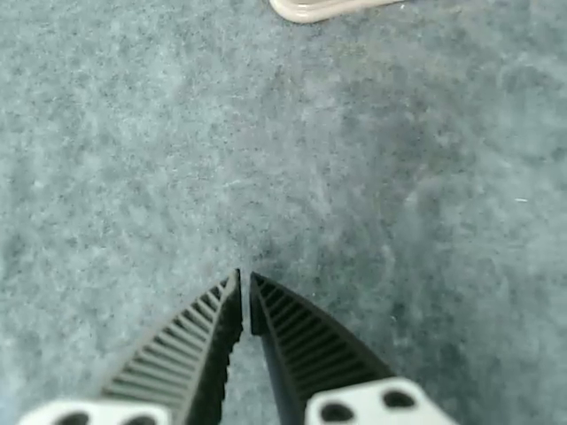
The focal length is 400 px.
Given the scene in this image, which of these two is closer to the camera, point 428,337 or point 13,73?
point 428,337

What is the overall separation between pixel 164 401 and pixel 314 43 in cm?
13.7

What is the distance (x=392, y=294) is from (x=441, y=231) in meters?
0.03

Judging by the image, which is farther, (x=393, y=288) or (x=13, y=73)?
(x=13, y=73)

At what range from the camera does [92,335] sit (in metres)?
0.15

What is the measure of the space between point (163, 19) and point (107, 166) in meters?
0.07

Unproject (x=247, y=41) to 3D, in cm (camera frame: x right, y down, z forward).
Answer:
(-1.4, -7.1, 16.4)

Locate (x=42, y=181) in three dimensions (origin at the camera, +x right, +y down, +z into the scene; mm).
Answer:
(-100, -14, 167)

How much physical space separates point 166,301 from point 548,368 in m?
0.13

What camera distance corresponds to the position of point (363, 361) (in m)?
0.09

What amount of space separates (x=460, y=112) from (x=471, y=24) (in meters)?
0.04

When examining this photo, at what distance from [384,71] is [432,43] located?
0.067 ft

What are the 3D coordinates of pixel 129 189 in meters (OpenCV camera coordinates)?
(-0.061, -0.011, 0.161)

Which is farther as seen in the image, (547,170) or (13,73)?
(13,73)

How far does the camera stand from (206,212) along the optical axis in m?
0.15

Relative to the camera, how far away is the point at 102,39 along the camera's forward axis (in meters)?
0.17

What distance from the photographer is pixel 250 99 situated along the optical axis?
0.524ft

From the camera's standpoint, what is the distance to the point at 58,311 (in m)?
0.16

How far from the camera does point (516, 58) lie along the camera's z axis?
0.481ft

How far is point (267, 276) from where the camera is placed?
14.8 cm

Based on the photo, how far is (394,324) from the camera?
138mm
